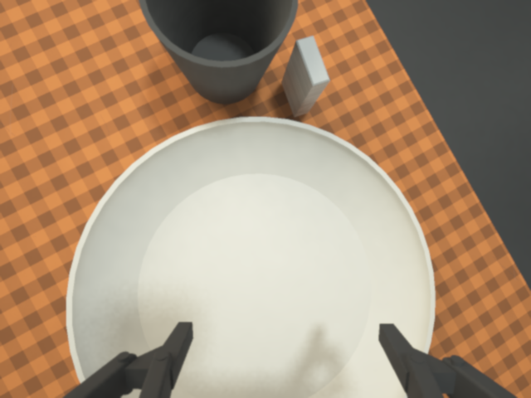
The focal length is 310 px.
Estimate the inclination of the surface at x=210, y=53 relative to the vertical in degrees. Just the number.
90
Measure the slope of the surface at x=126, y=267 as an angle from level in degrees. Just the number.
24
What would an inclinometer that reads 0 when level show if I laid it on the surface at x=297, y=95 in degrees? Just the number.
90
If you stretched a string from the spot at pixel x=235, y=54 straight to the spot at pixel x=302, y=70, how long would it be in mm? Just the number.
66
